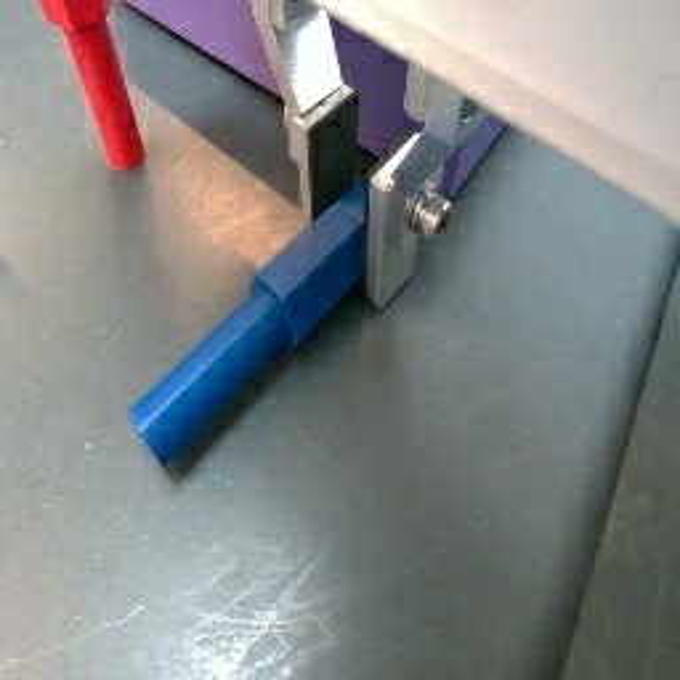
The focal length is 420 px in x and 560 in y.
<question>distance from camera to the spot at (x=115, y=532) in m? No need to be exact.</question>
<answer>Approximately 0.11 meters</answer>
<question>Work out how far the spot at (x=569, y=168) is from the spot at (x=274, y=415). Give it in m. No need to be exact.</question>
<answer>Approximately 0.16 meters</answer>
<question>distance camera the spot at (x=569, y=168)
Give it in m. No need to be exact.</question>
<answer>Approximately 0.18 meters</answer>
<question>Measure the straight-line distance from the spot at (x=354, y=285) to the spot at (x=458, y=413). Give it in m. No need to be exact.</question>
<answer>Approximately 0.05 meters</answer>
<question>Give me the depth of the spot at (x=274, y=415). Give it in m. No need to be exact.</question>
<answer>Approximately 0.12 meters</answer>
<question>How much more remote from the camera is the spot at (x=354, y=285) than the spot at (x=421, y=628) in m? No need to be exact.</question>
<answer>Approximately 0.05 meters</answer>
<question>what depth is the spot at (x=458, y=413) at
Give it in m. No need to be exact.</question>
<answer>Approximately 0.13 meters</answer>
